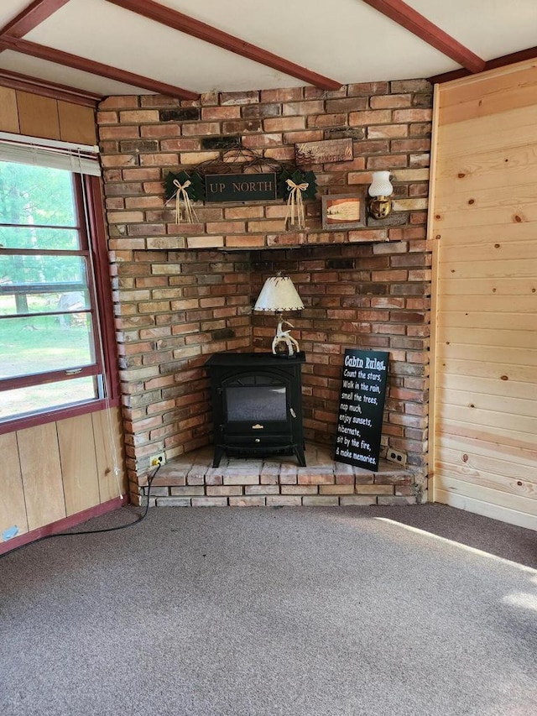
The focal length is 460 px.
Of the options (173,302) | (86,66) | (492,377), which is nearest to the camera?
(86,66)

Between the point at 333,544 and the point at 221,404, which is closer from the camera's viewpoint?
the point at 333,544

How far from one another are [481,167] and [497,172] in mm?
89

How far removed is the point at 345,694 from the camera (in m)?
1.56

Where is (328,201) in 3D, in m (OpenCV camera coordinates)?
(0.34, -0.88, 2.59)

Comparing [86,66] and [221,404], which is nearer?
[86,66]

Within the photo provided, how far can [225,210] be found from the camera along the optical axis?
268 cm

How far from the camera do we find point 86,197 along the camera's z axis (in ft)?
8.66

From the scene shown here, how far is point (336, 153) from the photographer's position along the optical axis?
2555mm

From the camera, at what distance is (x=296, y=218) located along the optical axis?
8.68ft

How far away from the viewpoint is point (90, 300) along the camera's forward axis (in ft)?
8.95

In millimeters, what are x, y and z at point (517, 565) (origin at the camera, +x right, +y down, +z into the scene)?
(1200, 1000, 2219)

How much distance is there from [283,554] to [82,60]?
8.40 feet

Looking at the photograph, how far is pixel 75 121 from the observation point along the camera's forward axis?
254 centimetres

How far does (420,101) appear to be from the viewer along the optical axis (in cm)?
251

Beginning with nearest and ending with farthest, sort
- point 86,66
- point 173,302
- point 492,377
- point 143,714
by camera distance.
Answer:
1. point 143,714
2. point 86,66
3. point 492,377
4. point 173,302

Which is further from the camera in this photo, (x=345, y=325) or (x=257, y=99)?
(x=345, y=325)

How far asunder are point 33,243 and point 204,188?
0.98 meters

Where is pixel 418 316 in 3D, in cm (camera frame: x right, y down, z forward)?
(89, -24, 274)

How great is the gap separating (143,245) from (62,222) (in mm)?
453

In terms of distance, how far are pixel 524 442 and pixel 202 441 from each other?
2.04 metres

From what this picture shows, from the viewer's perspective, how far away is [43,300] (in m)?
2.53

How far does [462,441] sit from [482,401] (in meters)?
0.27
